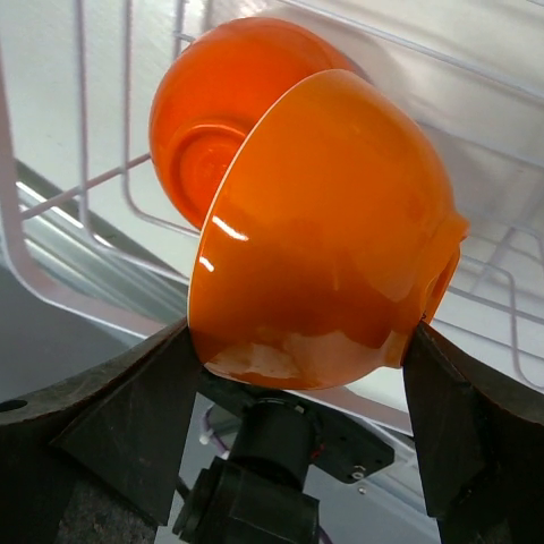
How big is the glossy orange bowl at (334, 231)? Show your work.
Physical size ≈ 9.3 cm
Edges: (263, 385), (394, 106)
Size in the image = √((394 − 263)² + (385 − 106)²) = 308 px
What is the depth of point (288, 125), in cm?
11.3
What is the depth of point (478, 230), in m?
0.26
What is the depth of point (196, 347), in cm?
13.2
